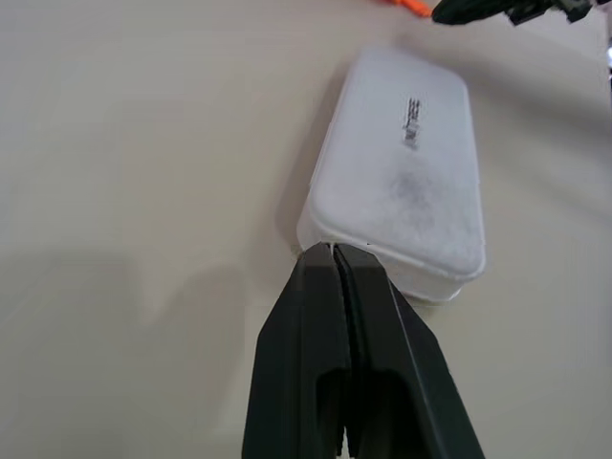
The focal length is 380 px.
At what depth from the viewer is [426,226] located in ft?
0.483

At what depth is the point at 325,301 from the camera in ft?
0.220

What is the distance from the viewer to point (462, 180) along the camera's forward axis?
170mm

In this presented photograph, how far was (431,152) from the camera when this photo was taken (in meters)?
0.176

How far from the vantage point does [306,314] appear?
0.211ft

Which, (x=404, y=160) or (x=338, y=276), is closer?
(x=338, y=276)

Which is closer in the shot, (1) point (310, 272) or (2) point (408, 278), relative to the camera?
(1) point (310, 272)

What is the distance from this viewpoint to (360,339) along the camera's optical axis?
0.201 ft

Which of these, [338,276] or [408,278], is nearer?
[338,276]

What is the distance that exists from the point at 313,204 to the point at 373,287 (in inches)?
3.10

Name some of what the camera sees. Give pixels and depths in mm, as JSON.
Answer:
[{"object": "box", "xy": [406, 162], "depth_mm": 168}]

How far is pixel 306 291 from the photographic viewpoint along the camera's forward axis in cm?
7.0

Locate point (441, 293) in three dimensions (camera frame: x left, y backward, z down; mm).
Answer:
(-55, -152, 25)

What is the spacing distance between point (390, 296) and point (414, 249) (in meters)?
0.076

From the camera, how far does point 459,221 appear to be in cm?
15.3

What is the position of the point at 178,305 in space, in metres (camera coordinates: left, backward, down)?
(0.049, -0.145, 0.029)

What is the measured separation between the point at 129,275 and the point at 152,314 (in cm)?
1.9

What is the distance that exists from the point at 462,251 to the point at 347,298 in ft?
0.298
